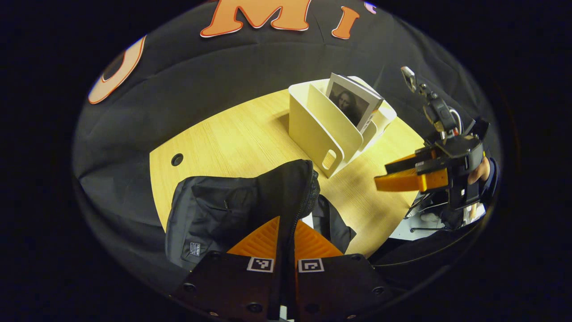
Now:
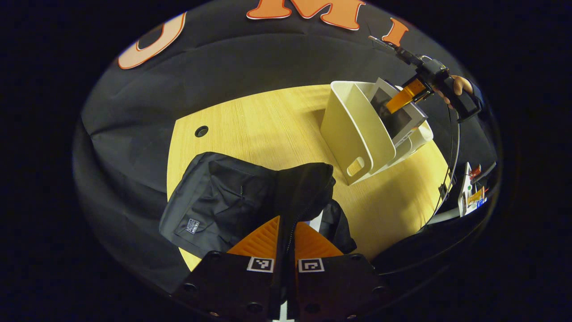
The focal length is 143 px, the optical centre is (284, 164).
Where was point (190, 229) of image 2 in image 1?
[194, 252]
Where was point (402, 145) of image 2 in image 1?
[367, 129]
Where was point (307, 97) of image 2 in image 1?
[270, 105]
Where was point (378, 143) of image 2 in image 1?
[344, 133]
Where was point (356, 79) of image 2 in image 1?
[312, 78]
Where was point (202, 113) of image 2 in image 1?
[173, 141]
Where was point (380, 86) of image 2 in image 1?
[335, 81]
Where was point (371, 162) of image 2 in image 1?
[341, 152]
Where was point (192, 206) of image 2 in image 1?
[189, 231]
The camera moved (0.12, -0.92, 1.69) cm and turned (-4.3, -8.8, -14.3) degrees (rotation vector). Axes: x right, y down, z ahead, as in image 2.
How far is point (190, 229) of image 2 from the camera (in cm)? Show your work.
In image 1: (194, 252)
Lens distortion: too large to triangulate
Estimated depth ≈ 24.0 cm
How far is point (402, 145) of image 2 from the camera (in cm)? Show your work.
In image 1: (367, 129)
Lens distortion: too large to triangulate
Estimated depth ≈ 30.0 cm
